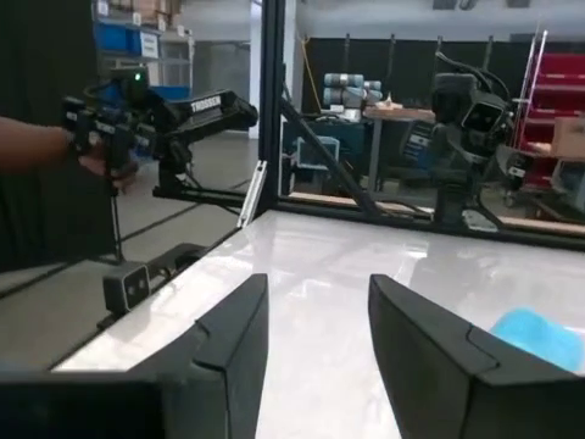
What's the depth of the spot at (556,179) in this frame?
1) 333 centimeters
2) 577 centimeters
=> 1
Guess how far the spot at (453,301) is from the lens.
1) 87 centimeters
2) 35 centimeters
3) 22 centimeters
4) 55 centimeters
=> 4
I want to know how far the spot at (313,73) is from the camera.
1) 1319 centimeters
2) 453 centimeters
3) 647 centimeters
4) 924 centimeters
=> 2
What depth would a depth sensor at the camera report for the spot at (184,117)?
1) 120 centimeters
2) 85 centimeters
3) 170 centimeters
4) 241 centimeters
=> 2
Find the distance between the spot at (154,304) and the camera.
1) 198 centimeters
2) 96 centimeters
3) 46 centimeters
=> 3
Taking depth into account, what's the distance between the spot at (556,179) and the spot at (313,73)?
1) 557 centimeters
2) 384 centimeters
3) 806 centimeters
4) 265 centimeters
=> 4
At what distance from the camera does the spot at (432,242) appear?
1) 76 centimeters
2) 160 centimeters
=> 1
